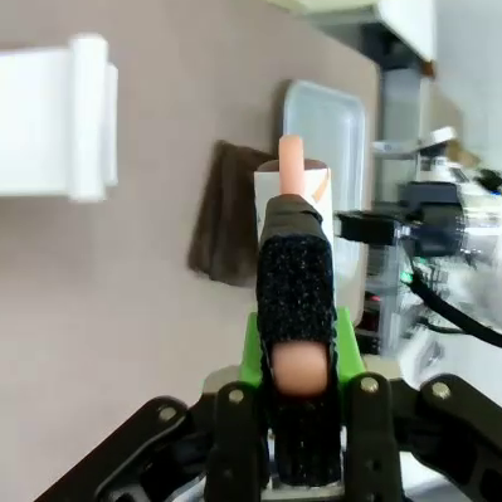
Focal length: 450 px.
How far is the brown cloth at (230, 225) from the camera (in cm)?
57.7
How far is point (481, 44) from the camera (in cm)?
326.2
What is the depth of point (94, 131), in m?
0.276
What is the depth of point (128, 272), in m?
0.434
